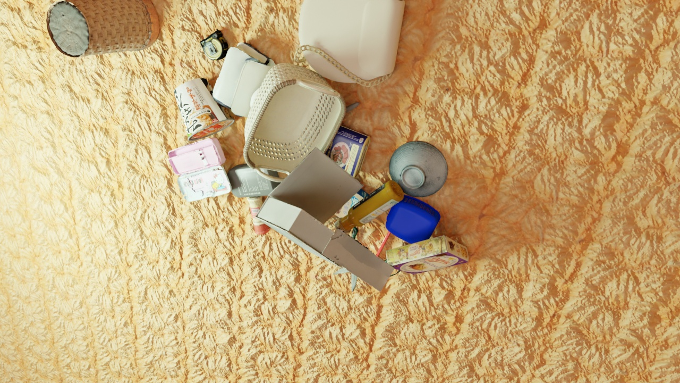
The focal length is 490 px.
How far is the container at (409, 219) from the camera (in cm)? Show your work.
Edge pixels: (390, 208), (433, 231)
Physical size: about 11.4 cm
Apparent size = sqrt((433 - 390)^2 + (231 - 208)^2) = 49 px
Depth = focal length * physical size / apparent size = 490 * 11.4 / 49 = 114.0 cm
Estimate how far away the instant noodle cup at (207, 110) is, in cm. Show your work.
Edge pixels: (195, 79), (212, 134)
Physical size: about 14.4 cm
Apparent size = sqrt((212 - 195)^2 + (134 - 79)^2) = 58 px
Depth = focal length * physical size / apparent size = 490 * 14.4 / 58 = 121.7 cm
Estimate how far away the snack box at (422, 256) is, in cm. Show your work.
Edge pixels: (388, 263), (464, 246)
Physical size: about 18.1 cm
Apparent size = sqrt((464 - 388)^2 + (263 - 246)^2) = 78 px
Depth = focal length * physical size / apparent size = 490 * 18.1 / 78 = 113.7 cm
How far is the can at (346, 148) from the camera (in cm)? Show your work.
Edge pixels: (365, 134), (347, 173)
Physical size: about 10.0 cm
Apparent size = sqrt((365 - 347)^2 + (173 - 134)^2) = 43 px
Depth = focal length * physical size / apparent size = 490 * 10.0 / 43 = 114.0 cm
